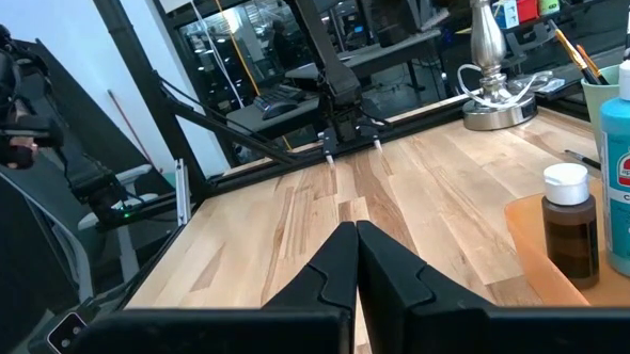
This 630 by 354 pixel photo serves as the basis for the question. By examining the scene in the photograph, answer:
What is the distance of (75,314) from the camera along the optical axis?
0.413 m

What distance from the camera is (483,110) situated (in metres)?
0.616

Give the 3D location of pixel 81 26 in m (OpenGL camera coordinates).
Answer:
(-2.032, 1.318, -3.057)

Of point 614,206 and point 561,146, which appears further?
point 561,146

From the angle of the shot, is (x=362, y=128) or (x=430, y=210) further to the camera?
(x=362, y=128)

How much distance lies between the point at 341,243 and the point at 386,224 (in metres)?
0.380

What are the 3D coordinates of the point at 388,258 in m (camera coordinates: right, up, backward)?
(0.016, -0.018, -0.077)

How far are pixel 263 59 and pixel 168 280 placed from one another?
3356 mm

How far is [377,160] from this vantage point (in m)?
0.667

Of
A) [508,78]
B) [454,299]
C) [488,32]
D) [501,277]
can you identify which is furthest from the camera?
[508,78]

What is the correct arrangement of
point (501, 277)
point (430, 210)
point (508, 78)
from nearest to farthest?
1. point (501, 277)
2. point (430, 210)
3. point (508, 78)

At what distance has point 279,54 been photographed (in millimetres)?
3574

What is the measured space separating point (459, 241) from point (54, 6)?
151.02 inches

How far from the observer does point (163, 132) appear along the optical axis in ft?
2.413

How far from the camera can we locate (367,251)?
83 mm

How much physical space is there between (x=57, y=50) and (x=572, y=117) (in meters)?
3.817

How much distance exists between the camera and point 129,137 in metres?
3.367

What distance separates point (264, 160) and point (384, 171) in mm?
379

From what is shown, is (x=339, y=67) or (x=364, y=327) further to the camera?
(x=339, y=67)

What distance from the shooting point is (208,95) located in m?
3.597

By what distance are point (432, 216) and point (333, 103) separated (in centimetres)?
36.3

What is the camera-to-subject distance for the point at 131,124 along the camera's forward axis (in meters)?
3.347

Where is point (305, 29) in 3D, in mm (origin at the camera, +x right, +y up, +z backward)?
(-17, 294, -686)
